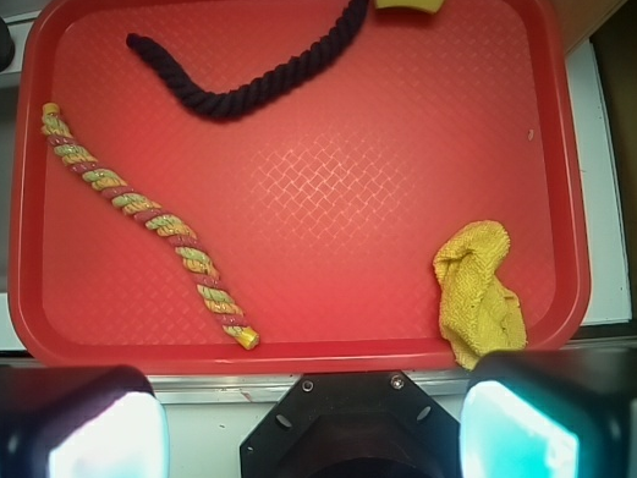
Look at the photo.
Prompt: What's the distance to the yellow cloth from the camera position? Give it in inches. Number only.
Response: 11.1

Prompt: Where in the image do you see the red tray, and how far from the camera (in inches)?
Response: (295,215), 12.3 inches

